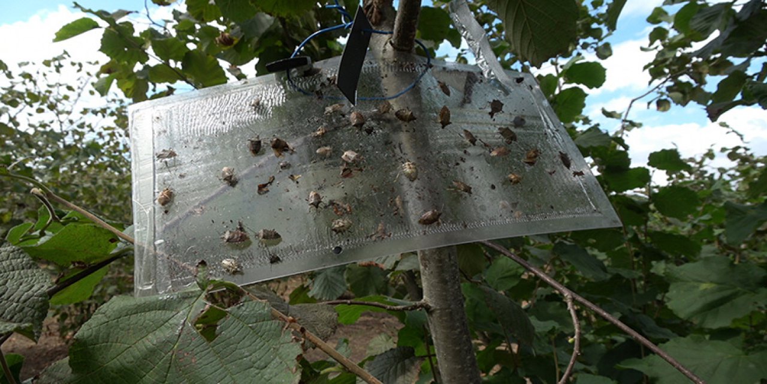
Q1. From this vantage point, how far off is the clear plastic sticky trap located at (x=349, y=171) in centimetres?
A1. 37.6 cm

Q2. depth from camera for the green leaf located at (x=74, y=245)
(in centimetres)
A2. 33.3 cm

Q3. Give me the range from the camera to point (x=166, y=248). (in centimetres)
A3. 33.2 cm

